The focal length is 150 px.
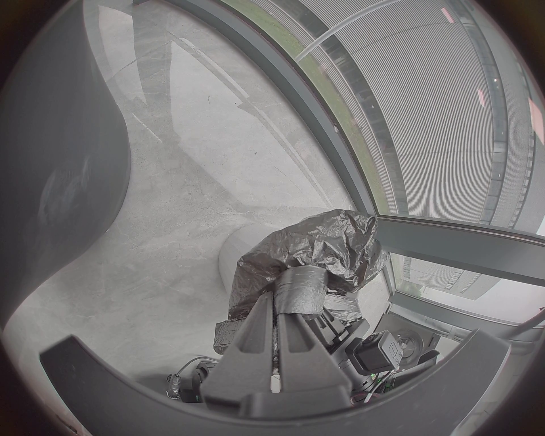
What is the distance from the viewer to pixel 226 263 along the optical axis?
0.30 meters

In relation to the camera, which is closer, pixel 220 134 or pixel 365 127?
pixel 220 134

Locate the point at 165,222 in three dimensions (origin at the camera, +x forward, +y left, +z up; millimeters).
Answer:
(260, 219, -8)

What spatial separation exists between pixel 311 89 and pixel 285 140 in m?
0.20

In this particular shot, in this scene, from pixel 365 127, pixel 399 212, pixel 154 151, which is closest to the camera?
pixel 154 151

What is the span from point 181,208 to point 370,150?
2.000 ft

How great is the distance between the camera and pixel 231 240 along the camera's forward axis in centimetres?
31.9

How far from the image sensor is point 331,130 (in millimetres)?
418

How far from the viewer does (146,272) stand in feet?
0.79

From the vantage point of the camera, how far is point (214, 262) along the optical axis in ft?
1.06

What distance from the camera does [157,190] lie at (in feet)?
0.80

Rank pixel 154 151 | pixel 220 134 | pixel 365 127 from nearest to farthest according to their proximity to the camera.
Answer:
pixel 154 151 → pixel 220 134 → pixel 365 127

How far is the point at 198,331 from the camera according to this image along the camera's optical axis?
12.20 inches

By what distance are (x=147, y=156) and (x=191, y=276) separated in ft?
0.90

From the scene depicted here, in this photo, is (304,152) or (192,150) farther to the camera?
(304,152)

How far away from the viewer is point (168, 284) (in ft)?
0.88

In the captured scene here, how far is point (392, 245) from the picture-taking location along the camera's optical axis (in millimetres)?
541

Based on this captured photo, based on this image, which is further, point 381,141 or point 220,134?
point 381,141

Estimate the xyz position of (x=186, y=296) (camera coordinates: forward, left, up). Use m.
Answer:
(0.291, 0.203, -0.183)

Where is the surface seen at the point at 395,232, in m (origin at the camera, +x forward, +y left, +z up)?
(0.563, -0.576, -0.063)

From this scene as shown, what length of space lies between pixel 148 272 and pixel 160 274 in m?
0.03

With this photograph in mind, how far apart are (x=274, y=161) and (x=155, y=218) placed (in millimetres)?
315

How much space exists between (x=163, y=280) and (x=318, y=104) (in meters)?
0.64
